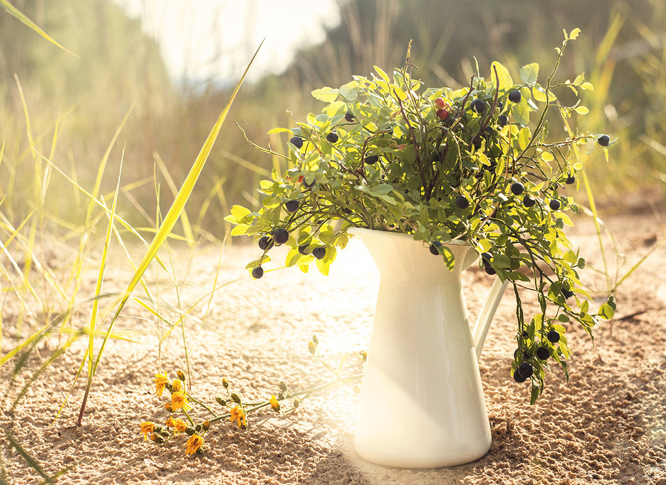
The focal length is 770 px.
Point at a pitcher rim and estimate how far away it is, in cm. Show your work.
Pixel: (396, 235)
Opposite edges: (347, 230), (469, 244)
Apparent span = sqrt((469 - 347)^2 + (244 - 230)^2) = 123 px
Actual span ≈ 8.4 cm
Distance from the camera = focal length * actual span / apparent span = 770 * 8.4 / 123 = 52.6 cm
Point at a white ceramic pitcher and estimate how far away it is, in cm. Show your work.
Pixel: (423, 361)
Opposite edges: (419, 242), (425, 466)
Apparent span = sqrt((425 - 419)^2 + (466 - 242)^2) = 224 px
Actual span ≈ 15.7 cm
Distance from the camera = focal length * actual span / apparent span = 770 * 15.7 / 224 = 54.0 cm
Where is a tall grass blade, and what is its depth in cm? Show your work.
Pixel: (169, 219)
Opposite edges: (79, 422), (262, 40)
Apparent span = sqrt((262 - 79)^2 + (422 - 40)^2) = 424 px
Actual span ≈ 30.2 cm
Distance from the camera = focal length * actual span / apparent span = 770 * 30.2 / 424 = 54.8 cm
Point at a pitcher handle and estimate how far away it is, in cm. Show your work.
Pixel: (488, 314)
Opposite edges: (476, 359), (500, 280)
Apparent span = sqrt((500 - 476)^2 + (359 - 280)^2) = 83 px
Actual span ≈ 6.3 cm
Distance from the camera = focal length * actual span / apparent span = 770 * 6.3 / 83 = 58.4 cm
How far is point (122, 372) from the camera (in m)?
0.73
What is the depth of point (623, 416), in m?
0.63
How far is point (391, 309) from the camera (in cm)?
55.0
